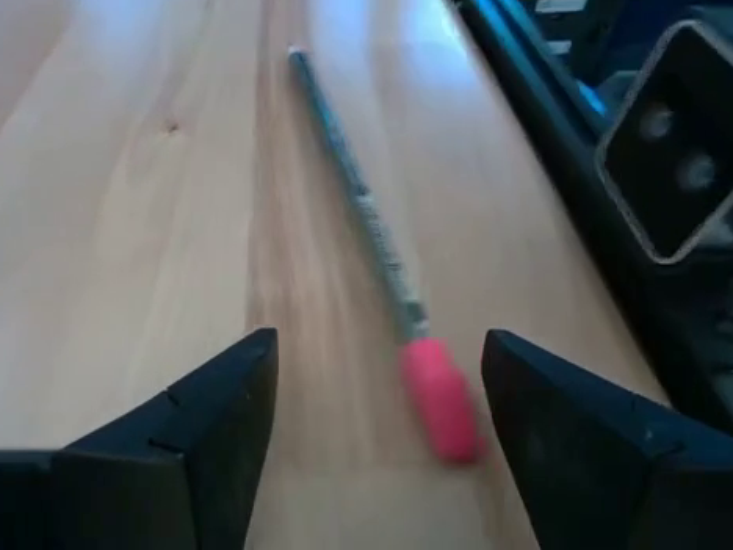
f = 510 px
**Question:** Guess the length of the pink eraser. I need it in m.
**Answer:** around 0.027 m

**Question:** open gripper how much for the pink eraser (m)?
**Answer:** around 0.011 m

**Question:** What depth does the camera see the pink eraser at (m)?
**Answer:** around 0.108 m

